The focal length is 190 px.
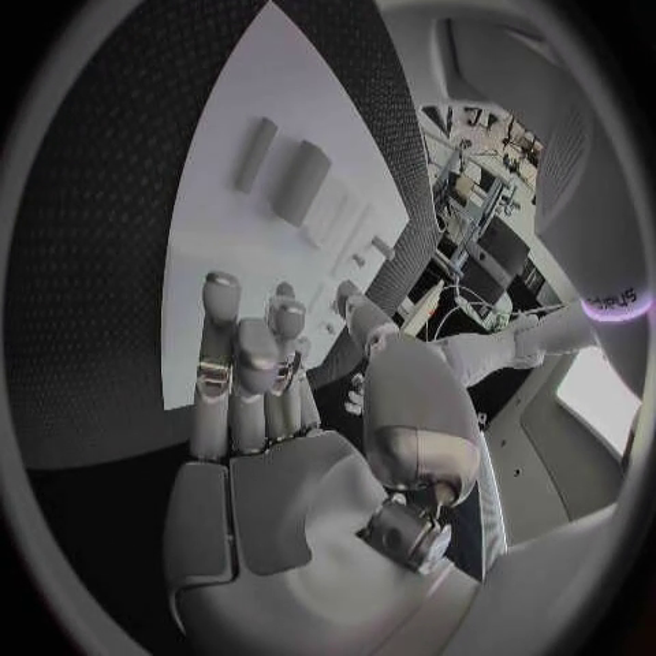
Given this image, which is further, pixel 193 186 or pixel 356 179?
pixel 356 179

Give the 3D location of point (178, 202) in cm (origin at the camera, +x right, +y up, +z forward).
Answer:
(-11.3, 7.8, 10.3)

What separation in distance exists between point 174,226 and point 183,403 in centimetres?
22.3

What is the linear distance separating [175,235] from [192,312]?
68 millimetres

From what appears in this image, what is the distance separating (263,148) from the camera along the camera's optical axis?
0.355ft

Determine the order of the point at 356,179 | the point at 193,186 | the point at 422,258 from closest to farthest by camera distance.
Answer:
the point at 193,186 < the point at 356,179 < the point at 422,258

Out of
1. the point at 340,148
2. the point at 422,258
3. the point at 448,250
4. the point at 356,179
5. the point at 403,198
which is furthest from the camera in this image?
the point at 448,250

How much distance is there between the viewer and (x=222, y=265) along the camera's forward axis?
0.159 metres

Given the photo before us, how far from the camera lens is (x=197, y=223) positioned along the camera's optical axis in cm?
12.4

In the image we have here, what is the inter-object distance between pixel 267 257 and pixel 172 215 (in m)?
0.104

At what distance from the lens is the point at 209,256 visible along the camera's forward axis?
0.147m

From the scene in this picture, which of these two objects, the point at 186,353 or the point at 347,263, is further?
the point at 347,263

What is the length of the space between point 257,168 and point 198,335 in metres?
0.155

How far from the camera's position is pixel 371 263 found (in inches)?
13.78

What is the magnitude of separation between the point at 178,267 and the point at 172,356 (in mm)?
92

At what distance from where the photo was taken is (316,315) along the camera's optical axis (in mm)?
334

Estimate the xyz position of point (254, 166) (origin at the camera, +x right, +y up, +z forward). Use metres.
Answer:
(-0.053, 0.099, 0.114)

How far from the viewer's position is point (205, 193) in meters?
0.114

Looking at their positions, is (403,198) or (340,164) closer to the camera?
(340,164)

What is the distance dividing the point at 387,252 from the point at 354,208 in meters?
0.085

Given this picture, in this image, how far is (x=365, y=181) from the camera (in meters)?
0.211

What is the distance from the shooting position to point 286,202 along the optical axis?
14.2cm

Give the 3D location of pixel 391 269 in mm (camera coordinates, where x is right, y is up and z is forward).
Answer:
(179, 121, 453)
